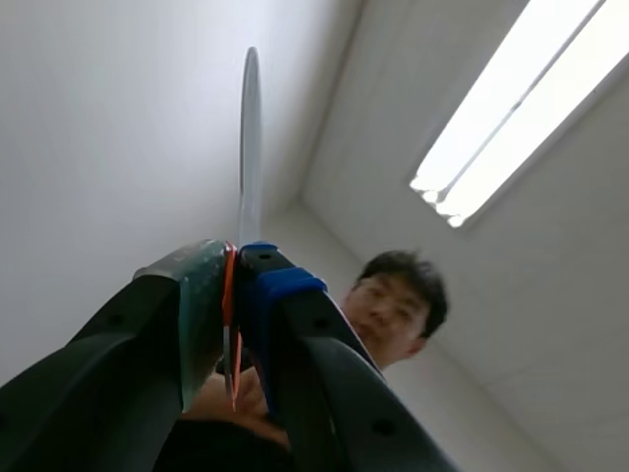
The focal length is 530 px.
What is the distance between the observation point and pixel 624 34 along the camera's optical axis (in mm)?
1278

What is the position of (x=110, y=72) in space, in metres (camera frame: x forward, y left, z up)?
(1.118, 0.444, 0.355)

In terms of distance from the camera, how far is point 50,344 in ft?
5.973

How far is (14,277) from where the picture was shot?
4.601 feet

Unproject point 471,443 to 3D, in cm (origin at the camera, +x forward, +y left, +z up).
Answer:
(242.0, -72.2, -95.7)

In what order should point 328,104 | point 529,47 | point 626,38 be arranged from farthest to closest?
point 328,104 > point 529,47 > point 626,38

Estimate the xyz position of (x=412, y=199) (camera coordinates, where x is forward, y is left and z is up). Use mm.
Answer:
(2150, -394, 145)

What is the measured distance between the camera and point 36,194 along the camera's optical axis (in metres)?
1.236

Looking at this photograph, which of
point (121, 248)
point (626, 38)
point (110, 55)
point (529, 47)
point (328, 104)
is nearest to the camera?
point (110, 55)

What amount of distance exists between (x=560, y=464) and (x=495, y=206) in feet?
4.586

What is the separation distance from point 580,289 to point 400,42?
1030 millimetres

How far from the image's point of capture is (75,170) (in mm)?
1272

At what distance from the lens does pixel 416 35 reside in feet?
5.522

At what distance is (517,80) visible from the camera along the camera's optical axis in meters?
1.547

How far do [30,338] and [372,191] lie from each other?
1.457 metres

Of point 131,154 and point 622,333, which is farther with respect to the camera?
point 622,333

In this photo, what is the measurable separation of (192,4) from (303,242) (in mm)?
1552

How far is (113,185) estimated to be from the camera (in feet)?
4.656

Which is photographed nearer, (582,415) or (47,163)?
(47,163)

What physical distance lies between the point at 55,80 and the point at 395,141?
50.99 inches

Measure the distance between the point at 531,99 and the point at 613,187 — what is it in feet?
1.114

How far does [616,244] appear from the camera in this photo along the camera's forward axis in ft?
5.314

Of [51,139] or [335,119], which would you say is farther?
[335,119]
